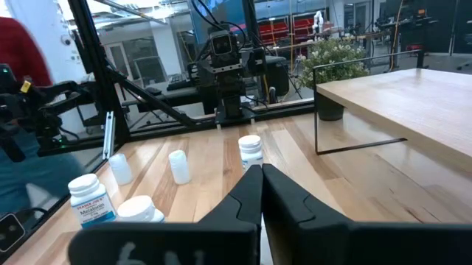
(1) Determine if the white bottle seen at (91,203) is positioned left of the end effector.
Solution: Yes.
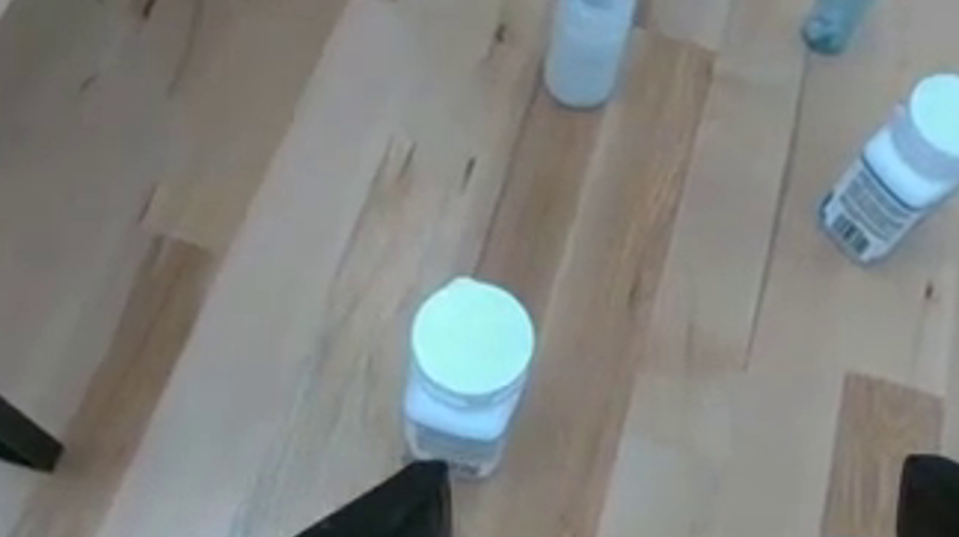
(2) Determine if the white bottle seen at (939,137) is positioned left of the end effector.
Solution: No.
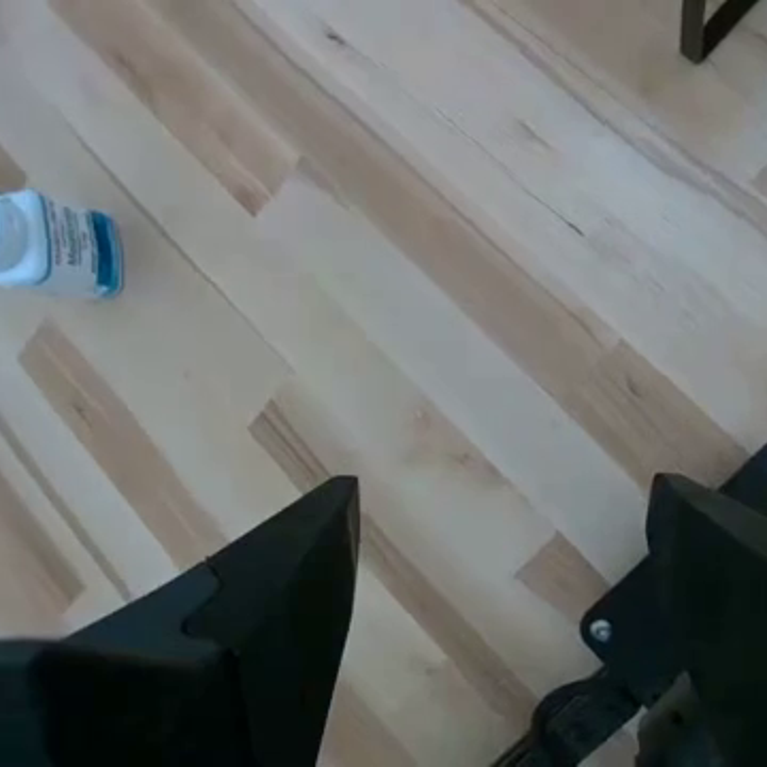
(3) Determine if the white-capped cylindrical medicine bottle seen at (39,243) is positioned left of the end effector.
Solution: Yes.
